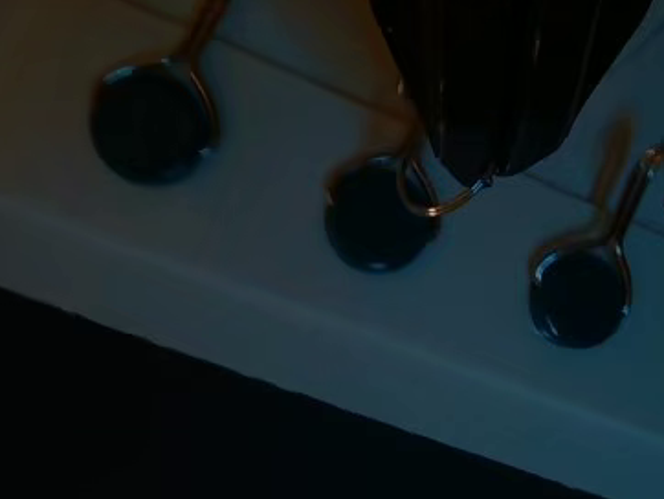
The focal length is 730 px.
Operator: Please tell me the depth of pixel 239,147 as seen from the camera. Report lengths in cm. Answer in JSON.
Robot: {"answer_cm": 13.5}
Operator: need distance pixel 362,327 to pixel 378,481
Report lengths in cm. Answer in JSON.
Robot: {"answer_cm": 3.2}
Operator: Give me the depth of pixel 642,483. Report lengths in cm. Answer in JSON.
Robot: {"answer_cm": 14.4}
Operator: From this vantage point, how far off is pixel 24,35? Report lengths in cm. Answer in JSON.
Robot: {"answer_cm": 13.3}
Operator: Please tell me the depth of pixel 362,327 as seen from the camera. Report lengths in cm. Answer in JSON.
Robot: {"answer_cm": 13.7}
Operator: Estimate the camera's range to pixel 529,457. Report lengths in cm. Answer in JSON.
Robot: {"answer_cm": 14.2}
Operator: How far is pixel 642,483 to pixel 239,147? Report lengths in cm. Answer in JSON.
Robot: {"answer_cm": 10.6}
